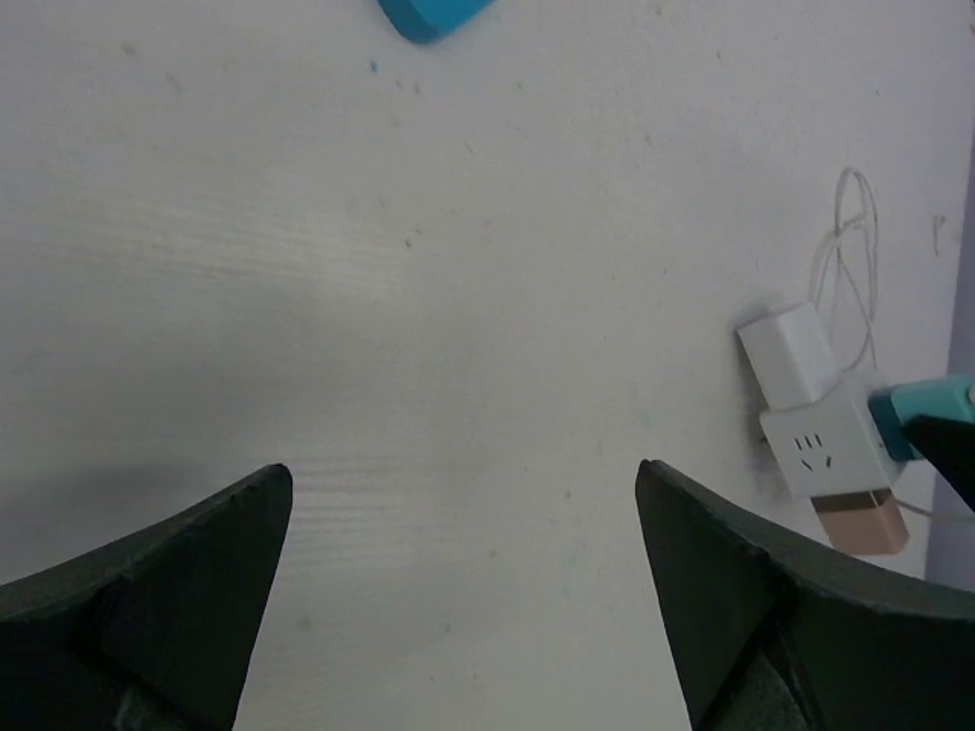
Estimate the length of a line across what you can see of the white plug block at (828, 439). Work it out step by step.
Physical size ~ 6.1 cm
Edge pixels: (774, 452), (877, 428)
Size in pixels = sqrt((877 - 774)**2 + (452 - 428)**2) = 106 px
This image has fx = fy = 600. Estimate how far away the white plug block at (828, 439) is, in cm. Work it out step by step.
Depth = focal length * physical size / size in pixels = 600 * 6.1 / 106 = 34.5 cm
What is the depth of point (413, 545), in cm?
23.8
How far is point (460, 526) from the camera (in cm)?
25.2
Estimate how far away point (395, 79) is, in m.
0.217
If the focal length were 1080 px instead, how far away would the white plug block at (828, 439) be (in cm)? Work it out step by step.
Depth = focal length * physical size / size in pixels = 1080 * 6.1 / 106 = 62.2 cm
